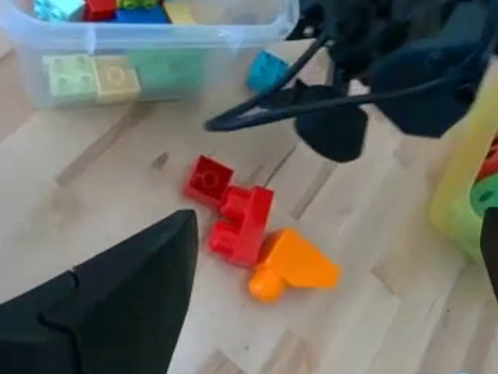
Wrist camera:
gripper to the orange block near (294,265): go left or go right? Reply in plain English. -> From what I can see, left.
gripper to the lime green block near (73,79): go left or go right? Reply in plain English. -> From what I can see, left.
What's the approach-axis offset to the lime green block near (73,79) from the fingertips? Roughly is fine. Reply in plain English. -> 27 centimetres ahead.
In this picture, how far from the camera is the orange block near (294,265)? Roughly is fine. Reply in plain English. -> It's 40 centimetres away.
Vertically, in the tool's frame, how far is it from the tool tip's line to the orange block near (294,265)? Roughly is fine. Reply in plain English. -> 17 centimetres down in the wrist view.
